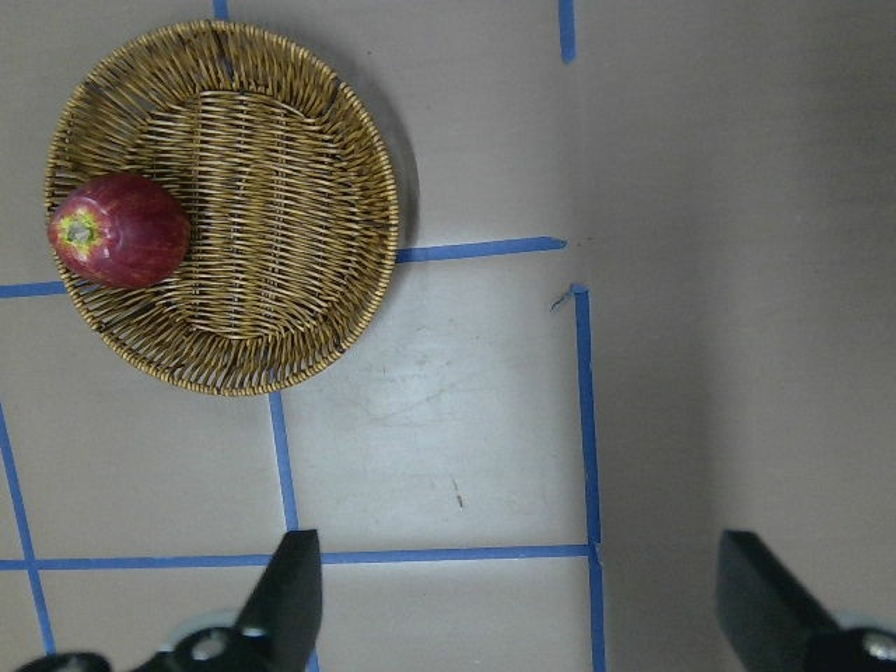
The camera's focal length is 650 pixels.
Q: Starting from the current fingertip position, how should the arm move in the gripper frame to reach the apple?
[A] right 22.9 cm; up 5.0 cm; forward 25.8 cm
[B] right 22.9 cm; down 5.0 cm; forward 25.8 cm
[C] left 22.9 cm; down 5.0 cm; forward 25.8 cm
[D] left 22.9 cm; up 5.0 cm; forward 25.8 cm
A: D
